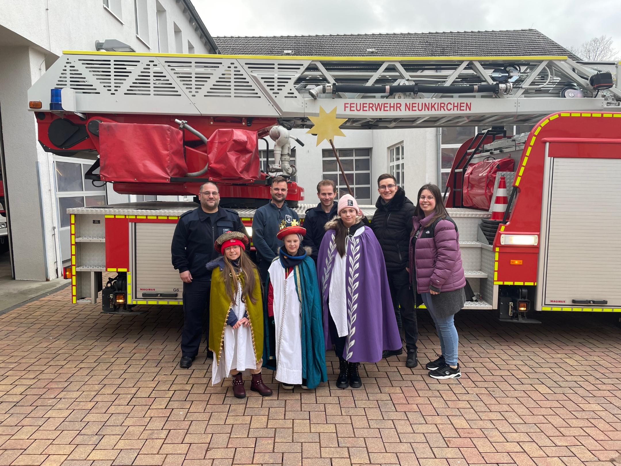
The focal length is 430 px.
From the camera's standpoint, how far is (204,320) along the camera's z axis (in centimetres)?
503

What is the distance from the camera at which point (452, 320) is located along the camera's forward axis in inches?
158

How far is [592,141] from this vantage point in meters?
4.54

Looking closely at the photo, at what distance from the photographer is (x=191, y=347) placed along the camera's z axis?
14.5 feet

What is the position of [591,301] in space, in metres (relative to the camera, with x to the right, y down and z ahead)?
(3.03, 0.73, 4.68)

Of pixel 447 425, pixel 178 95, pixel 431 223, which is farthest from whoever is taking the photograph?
pixel 178 95

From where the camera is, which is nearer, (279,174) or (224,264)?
(224,264)

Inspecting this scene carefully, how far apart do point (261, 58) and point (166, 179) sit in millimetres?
1755

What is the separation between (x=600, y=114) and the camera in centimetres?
455

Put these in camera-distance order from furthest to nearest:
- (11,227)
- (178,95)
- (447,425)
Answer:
(11,227) → (178,95) → (447,425)

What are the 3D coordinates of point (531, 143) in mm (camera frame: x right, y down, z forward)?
(2318, -936, 4562)

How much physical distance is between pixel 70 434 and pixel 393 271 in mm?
3008

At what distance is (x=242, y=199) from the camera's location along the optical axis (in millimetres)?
5328

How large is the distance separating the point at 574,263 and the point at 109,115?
542 centimetres

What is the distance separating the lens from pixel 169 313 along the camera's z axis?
6.26 meters

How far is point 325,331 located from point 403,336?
174 centimetres

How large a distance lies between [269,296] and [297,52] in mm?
18817

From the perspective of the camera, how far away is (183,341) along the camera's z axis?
4441mm

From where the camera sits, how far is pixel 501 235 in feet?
15.1

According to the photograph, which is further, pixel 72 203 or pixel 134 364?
pixel 72 203

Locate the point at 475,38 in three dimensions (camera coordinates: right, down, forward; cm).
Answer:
(741, -877, 1959)

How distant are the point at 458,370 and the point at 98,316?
4830mm

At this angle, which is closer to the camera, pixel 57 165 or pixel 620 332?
pixel 620 332
